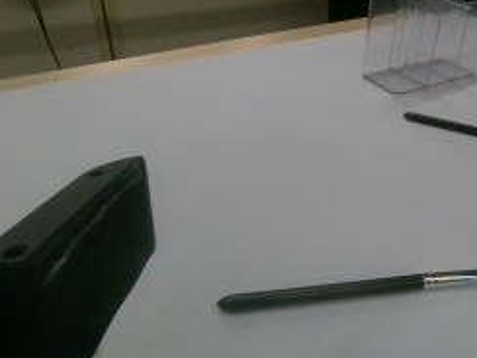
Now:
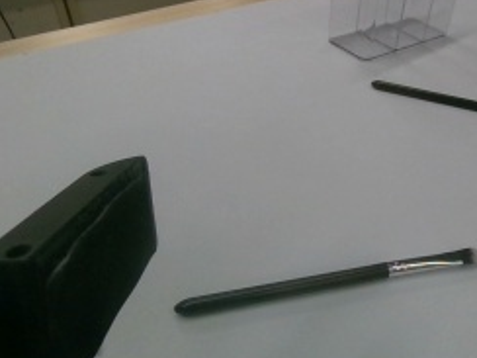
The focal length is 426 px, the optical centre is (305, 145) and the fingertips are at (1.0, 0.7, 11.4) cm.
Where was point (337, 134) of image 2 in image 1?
[370, 158]
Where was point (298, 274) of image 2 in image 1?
[334, 280]
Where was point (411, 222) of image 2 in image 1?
[444, 239]
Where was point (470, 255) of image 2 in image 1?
out of view
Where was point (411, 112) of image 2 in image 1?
[442, 142]
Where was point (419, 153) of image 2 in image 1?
[450, 178]
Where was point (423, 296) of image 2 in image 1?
[457, 308]
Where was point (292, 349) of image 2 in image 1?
[330, 348]
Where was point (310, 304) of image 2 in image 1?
[346, 309]
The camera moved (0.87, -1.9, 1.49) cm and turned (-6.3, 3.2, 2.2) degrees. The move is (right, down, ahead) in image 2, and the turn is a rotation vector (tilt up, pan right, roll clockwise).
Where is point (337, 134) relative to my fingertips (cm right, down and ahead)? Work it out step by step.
Match in image 1: (370, 158)
Lens distortion: small
With the camera's turn undone = (370, 158) rotated by (6.3, -3.2, -2.2) degrees = (346, 109)
Disparity in y = 109 - 134 = -25 px
Pixels from centre = 109 - 145 = -36 px
Depth = (focal length * move down - pixels from centre * move ahead) / disparity = (426 * (-1.9) - (-36) * 1.49) / (-25) = (-809.4 - (-53.64)) / (-25) = -755.76 / (-25) = 30.2 cm
Right of the camera = (x - centre x) * depth / focal length = (337 - 305) * 30.2 / 426 = 2.3 cm
Down from the camera = (y - centre y) * depth / focal length = (134 - 145) * 30.2 / 426 = -0.8 cm
Offset = (right, down, depth) - fingertips = (2.3, -0.8, 30.2) - (1.0, 0.7, 11.4) = (1.3, -1.5, 18.8) cm
Between the fingers? no
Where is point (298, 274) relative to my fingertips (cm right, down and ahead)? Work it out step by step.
Match in image 1: (334, 280)
Lens distortion: small
With the camera's turn undone = (334, 280) rotated by (6.3, -3.2, -2.2) degrees = (314, 229)
Disparity in y = 229 - 274 = -45 px
Pixels from centre = 229 - 145 = 84 px
Depth = (focal length * move down - pixels from centre * move ahead) / disparity = (426 * (-1.9) - 84 * 1.49) / (-45) = (-809.4 - 125.16) / (-45) = -934.56 / (-45) = 20.8 cm
Right of the camera = (x - centre x) * depth / focal length = (298 - 305) * 20.8 / 426 = -0.3 cm
Down from the camera = (y - centre y) * depth / focal length = (274 - 145) * 20.8 / 426 = 6.3 cm
Offset = (right, down, depth) - fingertips = (-0.3, 6.3, 20.8) - (1.0, 0.7, 11.4) = (-1.3, 5.6, 9.4) cm
Between the fingers? no
